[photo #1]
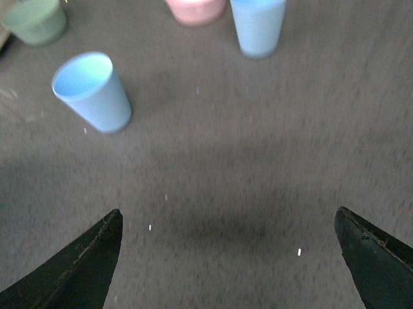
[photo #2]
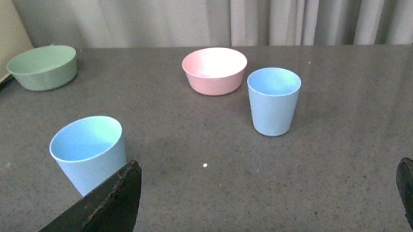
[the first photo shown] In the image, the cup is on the left.
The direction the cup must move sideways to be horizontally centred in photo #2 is left.
